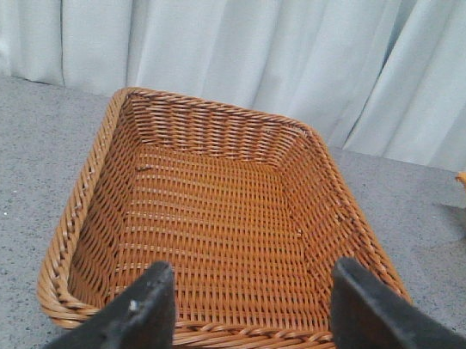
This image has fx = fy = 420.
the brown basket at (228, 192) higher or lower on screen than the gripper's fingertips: higher
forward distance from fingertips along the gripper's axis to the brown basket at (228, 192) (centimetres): 32
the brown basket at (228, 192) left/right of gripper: left
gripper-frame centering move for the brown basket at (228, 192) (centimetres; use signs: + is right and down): (-2, 9)
